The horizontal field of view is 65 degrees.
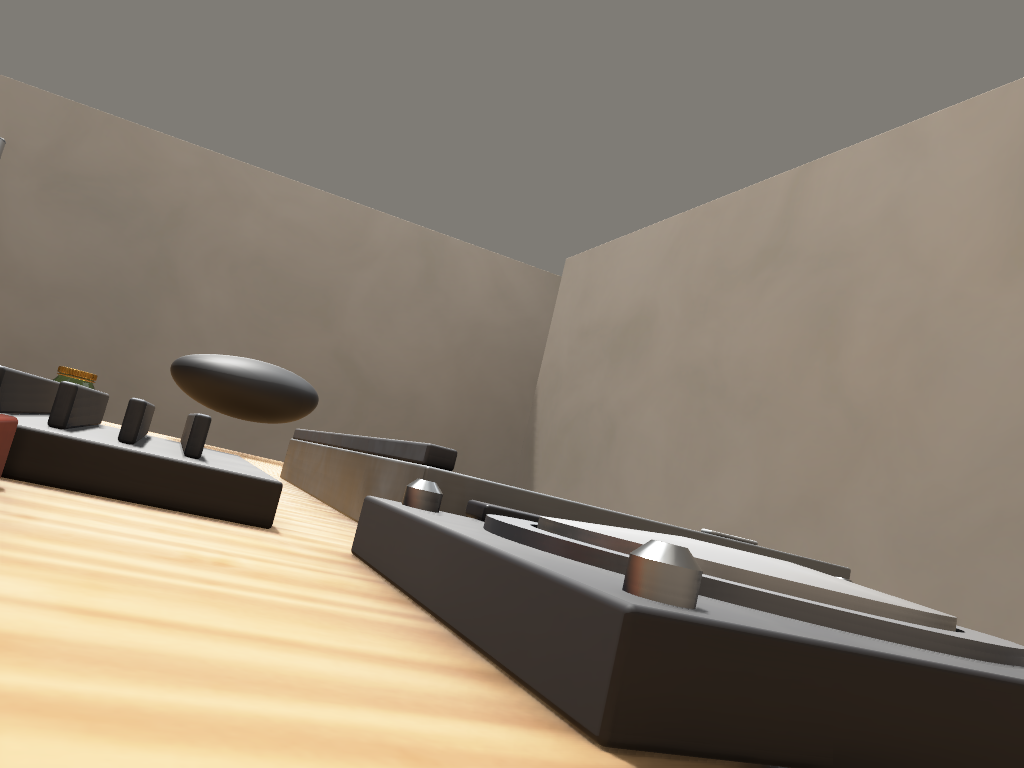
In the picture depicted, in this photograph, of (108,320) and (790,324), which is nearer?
(790,324)

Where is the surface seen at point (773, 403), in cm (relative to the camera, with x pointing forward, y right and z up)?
(177.2, 58.1, -4.3)

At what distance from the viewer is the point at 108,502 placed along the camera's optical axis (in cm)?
32.4

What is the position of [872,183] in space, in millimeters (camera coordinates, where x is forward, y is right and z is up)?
(1677, 758, 422)

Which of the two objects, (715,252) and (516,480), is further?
(516,480)

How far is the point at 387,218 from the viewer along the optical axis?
9.902ft

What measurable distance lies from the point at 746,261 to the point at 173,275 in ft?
6.183

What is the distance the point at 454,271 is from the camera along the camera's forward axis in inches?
122.67

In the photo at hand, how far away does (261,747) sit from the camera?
0.107 metres

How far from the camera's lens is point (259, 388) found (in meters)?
1.350

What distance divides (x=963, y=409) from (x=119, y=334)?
2.449m

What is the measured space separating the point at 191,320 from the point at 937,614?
109.97 inches

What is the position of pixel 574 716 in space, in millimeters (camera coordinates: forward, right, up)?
(153, 12, -64)

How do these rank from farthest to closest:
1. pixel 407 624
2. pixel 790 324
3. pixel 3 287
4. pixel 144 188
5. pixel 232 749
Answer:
pixel 144 188 > pixel 3 287 > pixel 790 324 > pixel 407 624 > pixel 232 749

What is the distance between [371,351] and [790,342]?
1.659 m

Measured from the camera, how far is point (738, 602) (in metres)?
0.210

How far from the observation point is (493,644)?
7.60 inches

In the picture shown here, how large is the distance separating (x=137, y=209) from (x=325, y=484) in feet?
7.934

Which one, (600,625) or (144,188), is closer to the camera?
(600,625)

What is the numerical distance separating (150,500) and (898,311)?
1.492 meters

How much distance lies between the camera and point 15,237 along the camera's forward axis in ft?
8.332

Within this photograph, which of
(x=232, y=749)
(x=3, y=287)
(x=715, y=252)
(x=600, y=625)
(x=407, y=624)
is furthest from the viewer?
(x=3, y=287)

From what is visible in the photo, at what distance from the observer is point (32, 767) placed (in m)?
0.086
